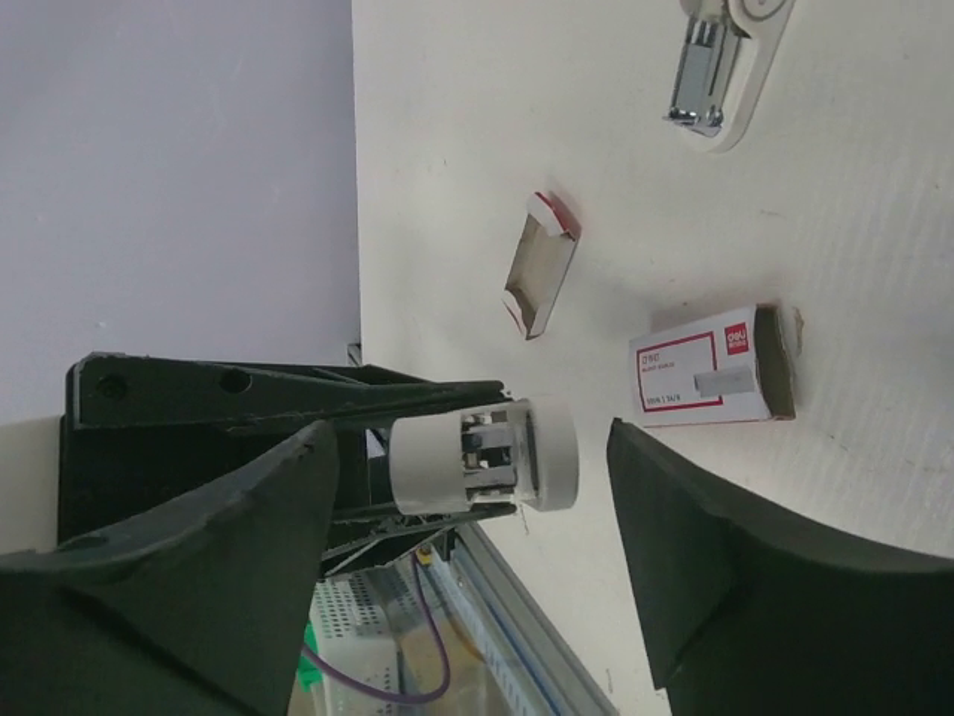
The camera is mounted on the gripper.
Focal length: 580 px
(1) How far left/right must the TCP travel to sit in line with the box at pixel [717, 369] in cm? Answer in a sentence.
Solution: I'd say 8.6 cm right.
(2) Give the along-axis distance from the fingertip plane to the box at pixel [717, 369]. (in cm) Tell me briefly.
Solution: Around 4.8 cm forward.
